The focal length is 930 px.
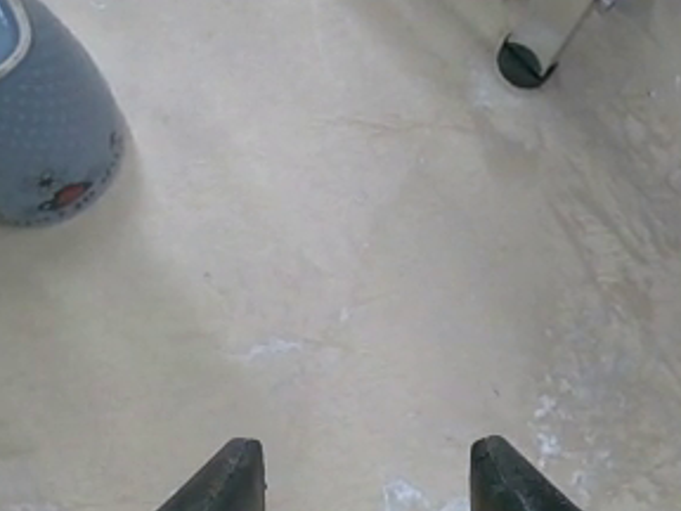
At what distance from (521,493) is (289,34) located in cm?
29.5

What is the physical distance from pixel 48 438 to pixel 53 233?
0.251ft

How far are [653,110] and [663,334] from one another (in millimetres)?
93

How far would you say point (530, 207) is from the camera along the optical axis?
1.204 ft

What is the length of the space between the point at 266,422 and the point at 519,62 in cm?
17.2

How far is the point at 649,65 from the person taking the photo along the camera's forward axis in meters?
0.387

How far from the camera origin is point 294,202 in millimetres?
361

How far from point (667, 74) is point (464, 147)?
93 millimetres

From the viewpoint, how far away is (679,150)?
37.8cm

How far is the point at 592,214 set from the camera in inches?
14.48

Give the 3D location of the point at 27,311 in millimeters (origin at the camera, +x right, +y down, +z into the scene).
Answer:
(-115, 21, 344)

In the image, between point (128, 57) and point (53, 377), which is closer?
point (53, 377)

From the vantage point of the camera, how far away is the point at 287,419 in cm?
33.9

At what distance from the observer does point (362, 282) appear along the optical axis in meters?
0.354

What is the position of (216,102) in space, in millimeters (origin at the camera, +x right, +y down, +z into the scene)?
(-48, -58, 370)

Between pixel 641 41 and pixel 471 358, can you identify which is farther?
pixel 641 41

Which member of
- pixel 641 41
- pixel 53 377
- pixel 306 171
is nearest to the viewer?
pixel 53 377

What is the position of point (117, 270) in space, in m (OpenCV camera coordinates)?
(-0.083, 0.006, 0.350)

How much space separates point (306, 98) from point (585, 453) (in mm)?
174

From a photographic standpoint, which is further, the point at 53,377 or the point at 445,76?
the point at 445,76

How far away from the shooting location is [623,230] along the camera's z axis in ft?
1.204

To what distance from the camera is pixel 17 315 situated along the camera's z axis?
1.126 ft

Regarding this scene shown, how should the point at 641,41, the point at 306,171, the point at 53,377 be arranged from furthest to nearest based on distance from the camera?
the point at 641,41
the point at 306,171
the point at 53,377
